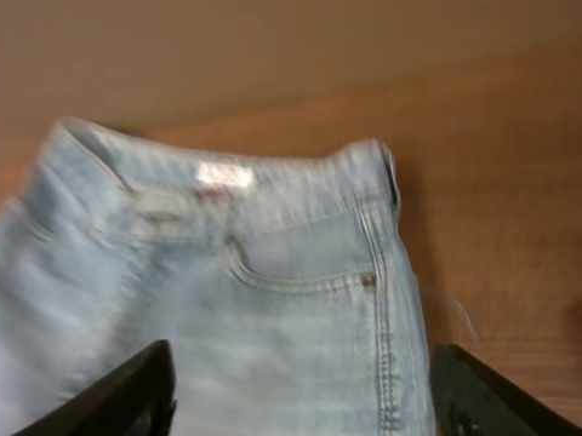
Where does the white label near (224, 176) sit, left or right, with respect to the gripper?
left

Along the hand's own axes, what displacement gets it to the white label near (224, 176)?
7.7 centimetres to the left; 3.9 centimetres down; 25.5 centimetres forward

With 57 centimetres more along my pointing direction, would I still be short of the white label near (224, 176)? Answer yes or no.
no

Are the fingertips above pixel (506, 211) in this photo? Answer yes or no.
no

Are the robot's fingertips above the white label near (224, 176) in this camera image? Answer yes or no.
no

